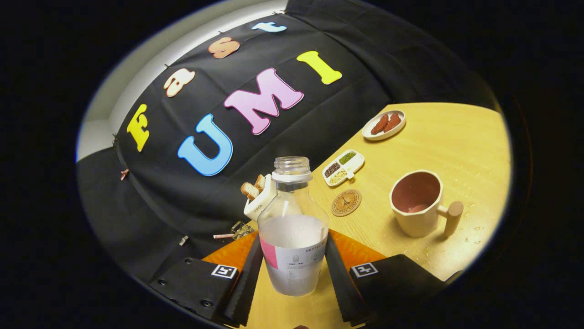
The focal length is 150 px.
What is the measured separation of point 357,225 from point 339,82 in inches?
32.98

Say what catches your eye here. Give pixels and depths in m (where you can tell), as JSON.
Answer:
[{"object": "bottle", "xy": [293, 228], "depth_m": 0.104}, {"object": "white holder", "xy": [259, 201], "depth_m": 0.400}, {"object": "oval plate", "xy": [383, 124], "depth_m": 0.533}, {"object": "coaster", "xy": [346, 202], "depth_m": 0.386}, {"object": "table", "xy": [456, 146]}, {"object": "cup", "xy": [416, 203], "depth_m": 0.202}]

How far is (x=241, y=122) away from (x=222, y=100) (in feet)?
0.604

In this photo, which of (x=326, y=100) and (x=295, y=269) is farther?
(x=326, y=100)

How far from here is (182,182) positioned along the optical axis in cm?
68.3

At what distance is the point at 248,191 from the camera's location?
48.3 centimetres

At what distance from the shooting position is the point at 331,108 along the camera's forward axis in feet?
2.401

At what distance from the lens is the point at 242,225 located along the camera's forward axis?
1.830 ft

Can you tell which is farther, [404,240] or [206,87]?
[206,87]

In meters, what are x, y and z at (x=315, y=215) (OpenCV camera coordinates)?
(0.014, 0.040, 0.112)

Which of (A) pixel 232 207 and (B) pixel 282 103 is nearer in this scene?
(B) pixel 282 103

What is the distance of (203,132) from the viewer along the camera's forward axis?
655 mm

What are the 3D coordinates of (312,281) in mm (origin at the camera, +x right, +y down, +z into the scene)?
(17, 138, 118)

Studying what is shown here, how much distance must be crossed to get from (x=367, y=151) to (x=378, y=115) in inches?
10.99

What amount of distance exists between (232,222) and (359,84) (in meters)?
1.235

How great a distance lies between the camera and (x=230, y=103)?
2.107ft

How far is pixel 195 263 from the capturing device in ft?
0.206

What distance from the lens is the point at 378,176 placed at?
14.99 inches
